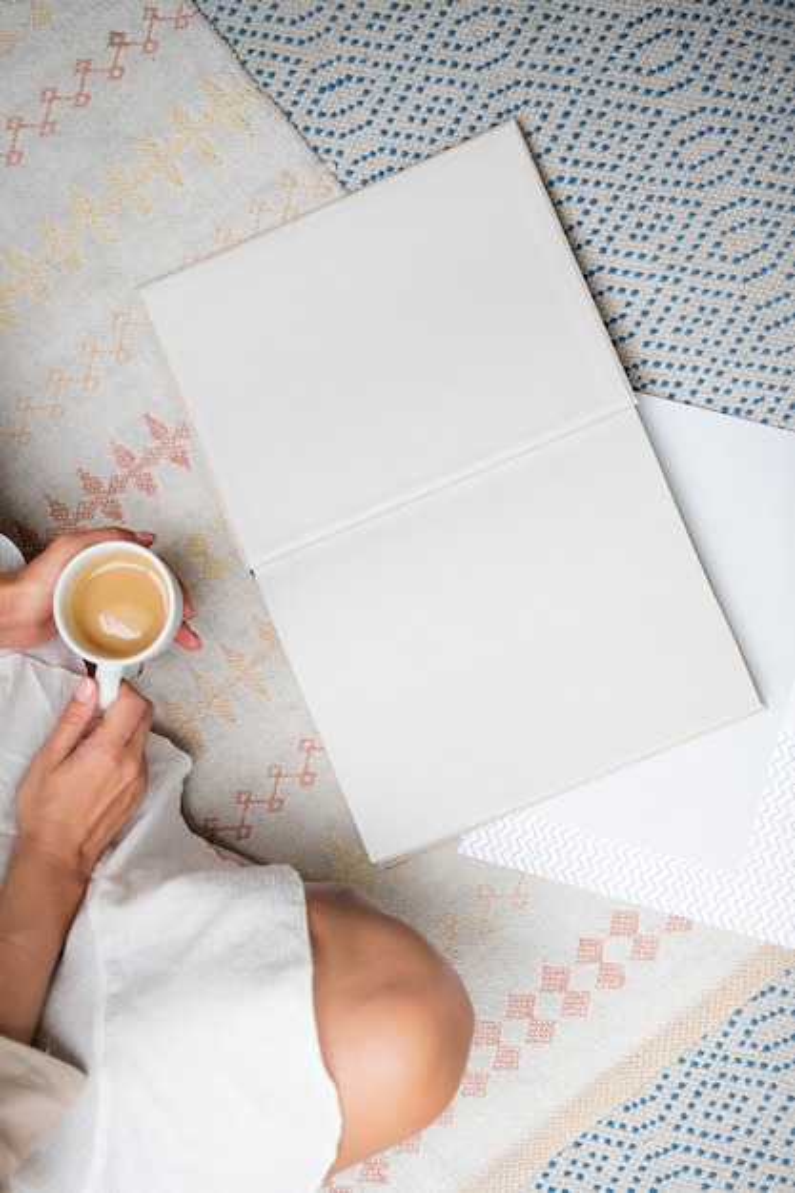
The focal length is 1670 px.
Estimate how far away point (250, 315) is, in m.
1.169
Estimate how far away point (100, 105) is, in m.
1.204
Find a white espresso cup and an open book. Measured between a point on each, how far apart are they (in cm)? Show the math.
White espresso cup: pixel (117, 610), depth ≈ 105.6 cm
Open book: pixel (450, 494), depth ≈ 115.9 cm
Gap across the image ≈ 22.9 cm
Depth gap = 115.9 − 105.6 = 10.3 cm
Total distance = √(gap across the image² + depth gap²) = √(22.9² + 10.3²) = 25.1 cm
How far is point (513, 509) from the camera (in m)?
1.156
